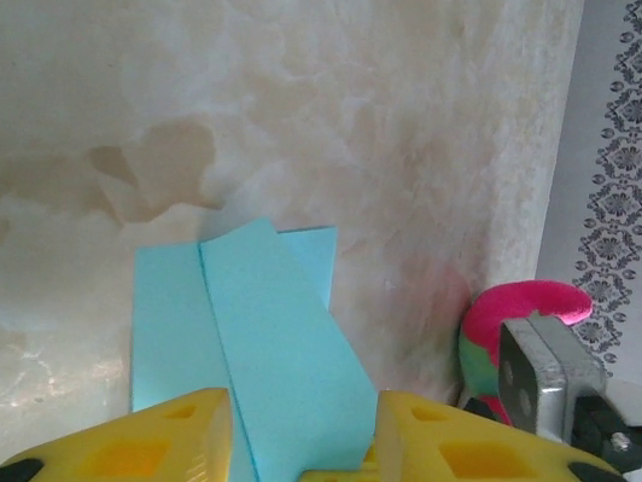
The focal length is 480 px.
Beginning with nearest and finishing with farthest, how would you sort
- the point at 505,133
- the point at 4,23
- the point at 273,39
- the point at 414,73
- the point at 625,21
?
1. the point at 4,23
2. the point at 273,39
3. the point at 414,73
4. the point at 505,133
5. the point at 625,21

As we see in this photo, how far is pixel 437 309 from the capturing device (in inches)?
13.13

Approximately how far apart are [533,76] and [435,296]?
0.247 meters

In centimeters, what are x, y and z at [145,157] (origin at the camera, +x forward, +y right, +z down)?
(12.2, -4.6, -2.2)

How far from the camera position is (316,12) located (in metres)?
0.168

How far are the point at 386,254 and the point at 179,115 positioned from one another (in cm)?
14.8

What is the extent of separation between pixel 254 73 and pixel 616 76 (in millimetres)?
633

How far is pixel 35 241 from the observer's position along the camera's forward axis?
0.336 ft

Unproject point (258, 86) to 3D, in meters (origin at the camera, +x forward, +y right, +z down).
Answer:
(0.151, -0.020, -0.050)

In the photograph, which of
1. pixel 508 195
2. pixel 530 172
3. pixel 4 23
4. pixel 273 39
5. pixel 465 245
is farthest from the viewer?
pixel 530 172

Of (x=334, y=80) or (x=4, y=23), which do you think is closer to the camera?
(x=4, y=23)

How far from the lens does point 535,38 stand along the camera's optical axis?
41.6 centimetres

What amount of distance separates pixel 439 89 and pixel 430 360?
18.5cm

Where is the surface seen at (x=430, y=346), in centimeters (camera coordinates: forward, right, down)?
(33.5, 7.6, 7.3)

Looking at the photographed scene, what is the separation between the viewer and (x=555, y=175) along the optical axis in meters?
0.665

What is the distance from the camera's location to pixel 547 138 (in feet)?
1.749

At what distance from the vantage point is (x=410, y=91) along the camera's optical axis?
240mm

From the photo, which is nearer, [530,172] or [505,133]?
[505,133]

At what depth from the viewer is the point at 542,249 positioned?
0.686 m

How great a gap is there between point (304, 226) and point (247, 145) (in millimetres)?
46

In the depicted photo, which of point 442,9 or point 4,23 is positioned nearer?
point 4,23

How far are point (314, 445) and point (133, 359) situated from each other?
6.1 cm

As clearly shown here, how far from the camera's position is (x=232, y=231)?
152 millimetres
